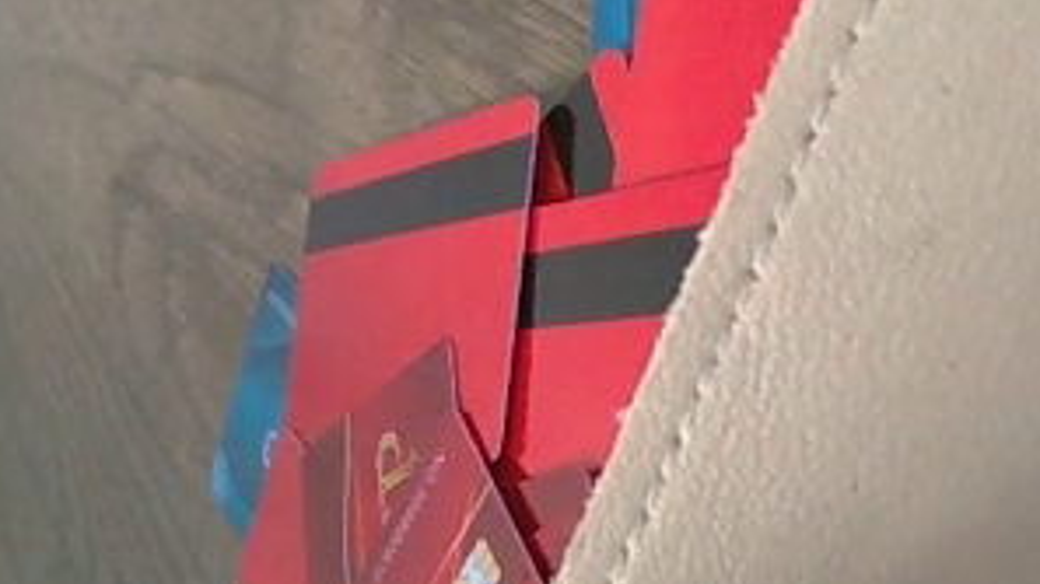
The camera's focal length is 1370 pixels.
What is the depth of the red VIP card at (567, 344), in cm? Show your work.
Actual span ≈ 4.3 cm
Opposite edges: (515, 470), (635, 186)
Span in pixels = sqrt((635 - 515)^2 + (470 - 186)^2) = 308 px
Depth = focal length * actual span / span in pixels = 1370 * 4.3 / 308 = 19.1 cm
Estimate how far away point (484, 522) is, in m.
0.193
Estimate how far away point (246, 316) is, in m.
0.291
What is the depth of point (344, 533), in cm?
23.2
